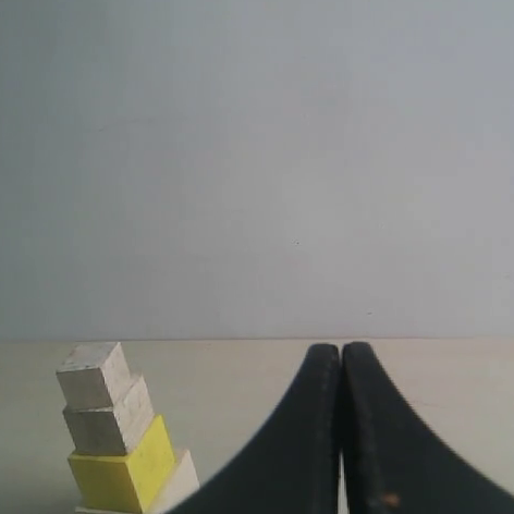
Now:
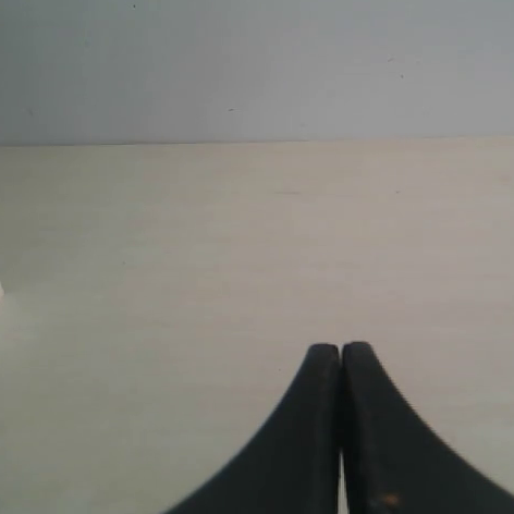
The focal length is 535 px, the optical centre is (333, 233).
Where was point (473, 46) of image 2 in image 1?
out of view
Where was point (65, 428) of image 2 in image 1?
out of view
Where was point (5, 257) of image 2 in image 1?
[207, 468]
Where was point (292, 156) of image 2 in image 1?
[423, 359]
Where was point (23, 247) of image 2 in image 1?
[219, 459]
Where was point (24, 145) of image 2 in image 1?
[213, 342]
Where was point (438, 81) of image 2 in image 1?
out of view
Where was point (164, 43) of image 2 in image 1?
[319, 269]
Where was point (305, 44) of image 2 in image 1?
[431, 266]
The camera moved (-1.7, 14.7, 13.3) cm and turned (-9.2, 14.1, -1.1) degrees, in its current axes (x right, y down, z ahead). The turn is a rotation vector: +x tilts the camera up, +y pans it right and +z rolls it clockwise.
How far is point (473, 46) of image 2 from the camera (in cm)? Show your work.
Same point in image 1: out of view, so can't triangulate
Estimated depth ≈ 63.7 cm
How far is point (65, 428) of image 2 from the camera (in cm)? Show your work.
Same point in image 1: out of view, so can't triangulate
Estimated depth ≈ 32.4 cm
